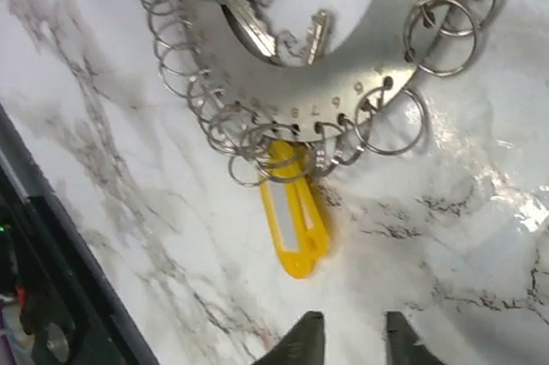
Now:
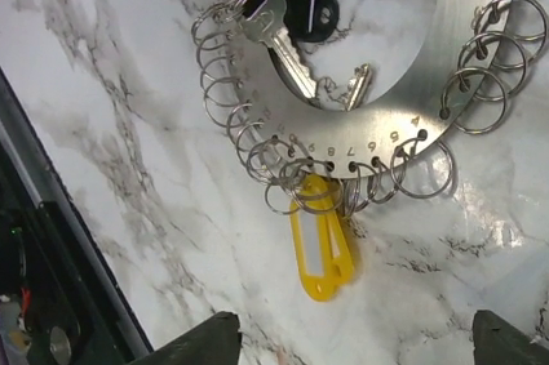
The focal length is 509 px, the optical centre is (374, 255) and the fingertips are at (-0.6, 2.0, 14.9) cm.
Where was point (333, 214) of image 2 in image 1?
[302, 182]
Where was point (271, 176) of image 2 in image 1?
[233, 146]
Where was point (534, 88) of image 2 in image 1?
[507, 15]
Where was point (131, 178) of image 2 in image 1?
[105, 164]
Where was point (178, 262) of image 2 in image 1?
[159, 248]
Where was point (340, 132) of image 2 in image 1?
[302, 90]
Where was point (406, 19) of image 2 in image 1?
out of view
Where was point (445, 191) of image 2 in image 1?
[417, 145]
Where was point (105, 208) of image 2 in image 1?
[85, 198]
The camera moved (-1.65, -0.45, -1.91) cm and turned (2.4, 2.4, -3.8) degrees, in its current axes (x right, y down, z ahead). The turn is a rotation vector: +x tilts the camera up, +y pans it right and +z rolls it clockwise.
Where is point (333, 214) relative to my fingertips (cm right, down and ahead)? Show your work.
In image 1: (302, 182)
Lens distortion: small
With the camera's turn undone = (302, 182) rotated by (-2.4, -2.4, 3.8) degrees = (285, 198)
Parallax in x = 285 − 333 = -48 px
Pixels from centre = 285 − 374 = -89 px
Depth = (focal length × move right − pixels from centre × move ahead) / parallax = (509 × (-1.65) − (-89) × (-1.91)) / (-48) = (-839.85 − 169.99) / (-48) = -1009.84 / (-48) = 21.0 cm
Right of the camera = (x − centre x) × depth / focal length = (333 − 374) × 21.0 / 509 = -1.7 cm
Down from the camera = (y − centre y) × depth / focal length = (214 − 255) × 21.0 / 509 = -1.7 cm
From the fingertips = (right, down, depth) − fingertips = (-1.7, -1.7, 21.0) − (-0.6, 2.0, 14.9) = (-1.1, -3.7, 6.1) cm
Between the fingers? no
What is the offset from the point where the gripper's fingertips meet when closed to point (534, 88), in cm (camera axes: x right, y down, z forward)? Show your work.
In image 1: (507, 15)
Lens distortion: small
With the camera's turn undone = (507, 15) rotated by (-2.4, -2.4, 3.8) degrees = (497, 51)
Parallax in x = 497 − 534 = -37 px
Pixels from centre = 497 − 374 = 123 px
Depth = (focal length × move right − pixels from centre × move ahead) / parallax = (509 × (-1.65) − 123 × (-1.91)) / (-37) = (-839.85 − (-234.93)) / (-37) = -604.92 / (-37) = 16.3 cm
Right of the camera = (x − centre x) × depth / focal length = (534 − 374) × 16.3 / 509 = 5.1 cm
Down from the camera = (y − centre y) × depth / focal length = (88 − 255) × 16.3 / 509 = -5.3 cm
From the fingertips = (right, down, depth) − fingertips = (5.1, -5.3, 16.3) − (-0.6, 2.0, 14.9) = (5.7, -7.3, 1.4) cm
Between the fingers? no
